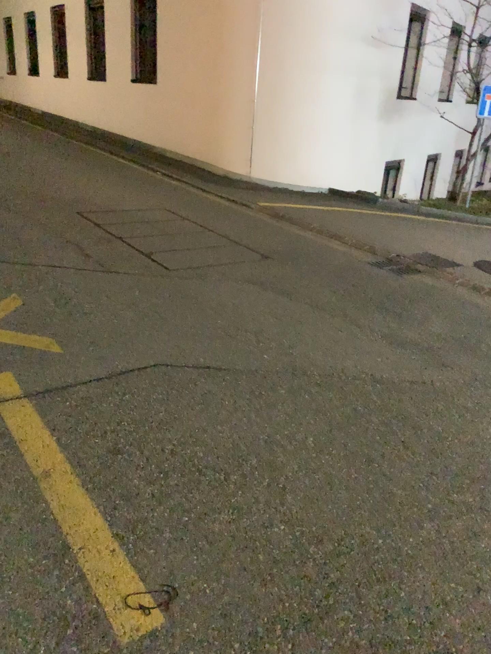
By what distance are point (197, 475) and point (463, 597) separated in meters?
1.11

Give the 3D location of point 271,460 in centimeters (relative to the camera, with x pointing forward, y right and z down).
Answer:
(249, 12, 65)

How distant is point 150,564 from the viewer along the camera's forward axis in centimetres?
189

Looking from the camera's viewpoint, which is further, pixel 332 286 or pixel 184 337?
pixel 332 286

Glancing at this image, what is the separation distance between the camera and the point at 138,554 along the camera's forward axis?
6.32 feet

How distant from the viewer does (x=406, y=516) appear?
2232 mm

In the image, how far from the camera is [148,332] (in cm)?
361

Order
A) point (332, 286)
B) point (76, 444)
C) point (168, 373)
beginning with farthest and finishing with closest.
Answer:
point (332, 286)
point (168, 373)
point (76, 444)

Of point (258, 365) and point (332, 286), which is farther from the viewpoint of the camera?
point (332, 286)

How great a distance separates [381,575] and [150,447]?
1121mm

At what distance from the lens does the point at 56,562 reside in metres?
1.86

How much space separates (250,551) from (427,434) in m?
1.28

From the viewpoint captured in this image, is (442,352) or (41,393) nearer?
(41,393)

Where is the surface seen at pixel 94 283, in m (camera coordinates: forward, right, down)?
(4.30, -1.19, -0.29)

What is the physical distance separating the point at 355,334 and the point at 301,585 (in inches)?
90.6

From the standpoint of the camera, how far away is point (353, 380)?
329 centimetres

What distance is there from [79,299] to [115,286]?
0.38m

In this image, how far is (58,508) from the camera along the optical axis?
2082 millimetres

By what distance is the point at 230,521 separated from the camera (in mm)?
2113

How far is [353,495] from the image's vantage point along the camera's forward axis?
2.31 m

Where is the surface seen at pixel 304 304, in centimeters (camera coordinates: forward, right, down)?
(438, 48, -13)

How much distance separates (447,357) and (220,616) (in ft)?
8.38

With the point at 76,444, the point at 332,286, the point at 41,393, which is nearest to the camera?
the point at 76,444
